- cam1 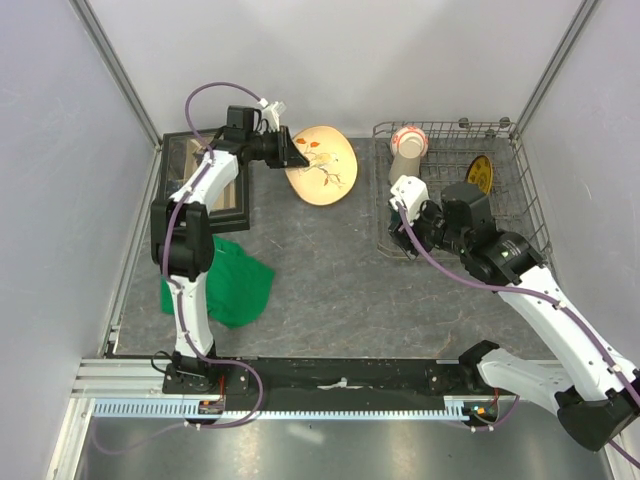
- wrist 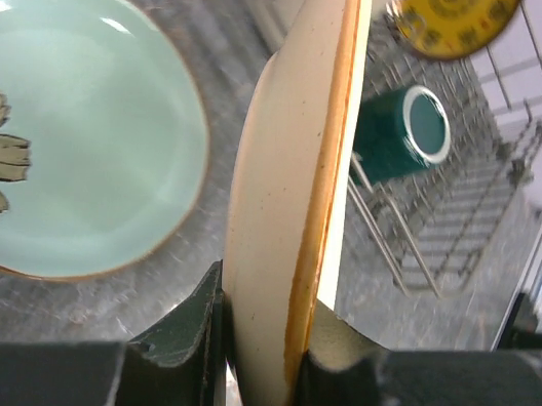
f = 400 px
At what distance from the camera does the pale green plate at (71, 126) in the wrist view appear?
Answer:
26 cm.
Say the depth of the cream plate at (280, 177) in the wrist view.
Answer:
9 cm.
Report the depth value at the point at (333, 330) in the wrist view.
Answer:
8 cm.
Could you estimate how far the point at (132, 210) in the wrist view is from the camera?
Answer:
27 cm.
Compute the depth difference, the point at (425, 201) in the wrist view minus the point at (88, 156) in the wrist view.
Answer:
27 cm.
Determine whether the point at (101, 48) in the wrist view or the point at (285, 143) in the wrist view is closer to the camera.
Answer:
The point at (285, 143) in the wrist view.
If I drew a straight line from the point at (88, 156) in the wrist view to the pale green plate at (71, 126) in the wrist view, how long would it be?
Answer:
2 cm.
